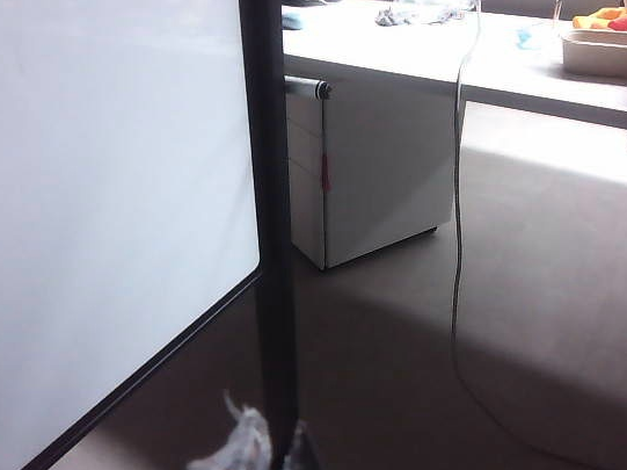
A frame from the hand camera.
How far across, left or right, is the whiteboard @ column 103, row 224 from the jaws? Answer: Left 13.9 cm.
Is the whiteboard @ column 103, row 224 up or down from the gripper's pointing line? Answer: Down.
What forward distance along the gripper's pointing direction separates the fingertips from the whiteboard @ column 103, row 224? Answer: 23.6 cm.
